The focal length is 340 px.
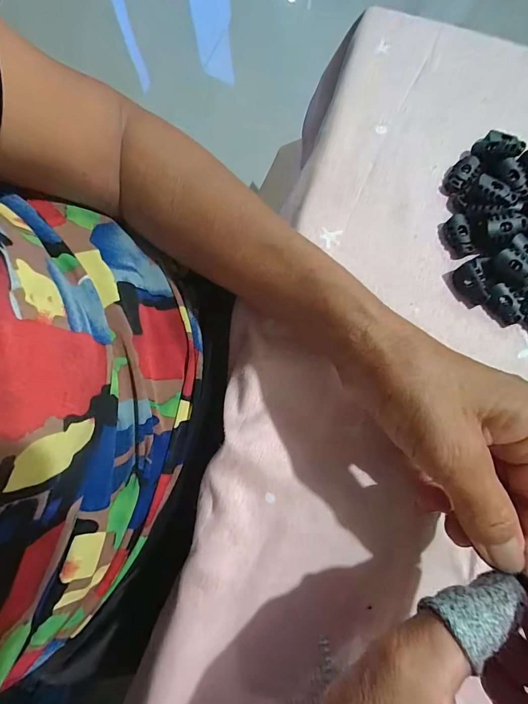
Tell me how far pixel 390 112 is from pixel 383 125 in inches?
0.50

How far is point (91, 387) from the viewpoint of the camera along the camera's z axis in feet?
0.50

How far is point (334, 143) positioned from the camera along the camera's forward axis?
0.832 feet

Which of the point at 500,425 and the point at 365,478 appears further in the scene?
the point at 365,478

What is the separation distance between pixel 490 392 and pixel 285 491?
0.12 metres

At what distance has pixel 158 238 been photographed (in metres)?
0.23

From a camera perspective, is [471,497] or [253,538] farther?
[253,538]

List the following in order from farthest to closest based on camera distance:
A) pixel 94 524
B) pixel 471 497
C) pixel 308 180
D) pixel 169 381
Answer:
pixel 308 180 > pixel 169 381 > pixel 94 524 > pixel 471 497

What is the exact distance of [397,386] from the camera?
0.14 meters

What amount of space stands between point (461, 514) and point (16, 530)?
175 mm

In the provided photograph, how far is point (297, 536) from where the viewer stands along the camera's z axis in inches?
7.94

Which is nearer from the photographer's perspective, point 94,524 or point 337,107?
point 94,524

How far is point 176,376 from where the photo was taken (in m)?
0.23

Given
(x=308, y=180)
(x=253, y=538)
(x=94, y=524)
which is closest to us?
(x=94, y=524)

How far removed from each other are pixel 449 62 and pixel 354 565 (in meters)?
0.37

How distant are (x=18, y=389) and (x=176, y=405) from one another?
0.371 ft

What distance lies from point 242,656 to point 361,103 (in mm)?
374

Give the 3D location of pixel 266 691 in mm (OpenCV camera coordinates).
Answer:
(1, 183, 184)

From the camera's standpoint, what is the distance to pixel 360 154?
0.25 meters

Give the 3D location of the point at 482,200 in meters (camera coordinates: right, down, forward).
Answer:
(0.149, -0.103, 0.233)

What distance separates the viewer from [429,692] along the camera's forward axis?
0.12m

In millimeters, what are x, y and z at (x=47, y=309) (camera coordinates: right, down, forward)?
(-86, -17, 135)

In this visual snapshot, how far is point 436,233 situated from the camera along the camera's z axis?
0.803 ft
